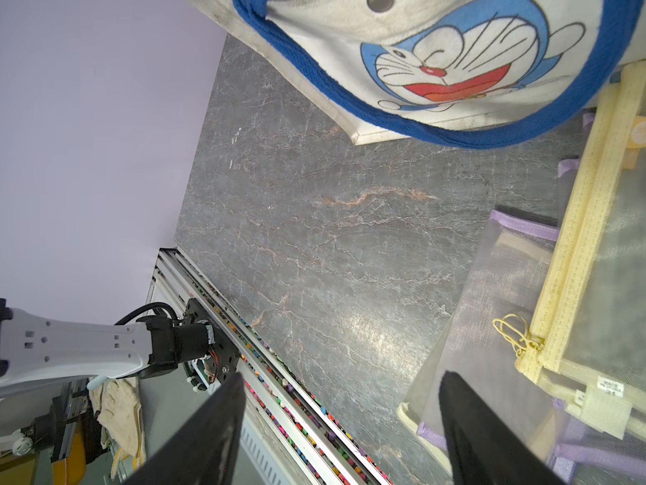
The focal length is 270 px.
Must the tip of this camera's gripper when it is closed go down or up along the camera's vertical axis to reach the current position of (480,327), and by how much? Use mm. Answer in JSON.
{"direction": "down", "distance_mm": 29}

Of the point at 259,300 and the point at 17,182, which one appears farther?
the point at 17,182

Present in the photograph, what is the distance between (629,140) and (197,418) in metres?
0.301

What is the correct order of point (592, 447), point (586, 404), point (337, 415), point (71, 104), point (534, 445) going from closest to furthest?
point (586, 404), point (592, 447), point (534, 445), point (337, 415), point (71, 104)

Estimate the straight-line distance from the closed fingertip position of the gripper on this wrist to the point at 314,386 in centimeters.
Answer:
32.5

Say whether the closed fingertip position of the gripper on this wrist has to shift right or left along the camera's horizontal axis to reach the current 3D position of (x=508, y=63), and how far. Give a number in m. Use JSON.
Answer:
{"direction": "right", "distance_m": 0.105}

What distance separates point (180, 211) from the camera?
722 millimetres

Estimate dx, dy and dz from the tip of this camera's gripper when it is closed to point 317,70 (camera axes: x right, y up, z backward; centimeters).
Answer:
(-1.0, 15.6, -8.5)

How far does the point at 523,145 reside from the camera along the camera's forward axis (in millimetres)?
247

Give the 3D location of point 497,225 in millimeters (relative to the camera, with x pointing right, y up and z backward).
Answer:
(169, 15, -251)

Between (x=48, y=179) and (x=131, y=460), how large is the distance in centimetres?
65.4

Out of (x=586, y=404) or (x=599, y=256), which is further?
(x=599, y=256)

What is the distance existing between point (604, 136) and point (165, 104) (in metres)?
0.726

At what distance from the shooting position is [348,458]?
14.51 inches

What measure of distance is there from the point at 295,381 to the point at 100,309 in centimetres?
59.0

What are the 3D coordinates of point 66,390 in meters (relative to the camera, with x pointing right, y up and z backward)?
(-0.927, -0.500, -1.064)

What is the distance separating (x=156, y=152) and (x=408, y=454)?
70.7 centimetres

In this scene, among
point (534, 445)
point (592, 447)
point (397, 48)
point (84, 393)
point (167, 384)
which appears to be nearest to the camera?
point (397, 48)

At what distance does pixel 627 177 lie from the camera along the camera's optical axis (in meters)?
0.197

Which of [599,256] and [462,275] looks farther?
[462,275]

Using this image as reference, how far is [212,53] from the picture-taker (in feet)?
2.031

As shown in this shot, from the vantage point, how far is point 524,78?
175 mm

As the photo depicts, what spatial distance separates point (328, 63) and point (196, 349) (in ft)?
1.655

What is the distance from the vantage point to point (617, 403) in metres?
0.176

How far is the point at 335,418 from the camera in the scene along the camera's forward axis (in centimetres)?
36.3

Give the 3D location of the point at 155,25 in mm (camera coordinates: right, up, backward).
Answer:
(-328, 398, -549)

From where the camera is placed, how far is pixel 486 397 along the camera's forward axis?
0.255m
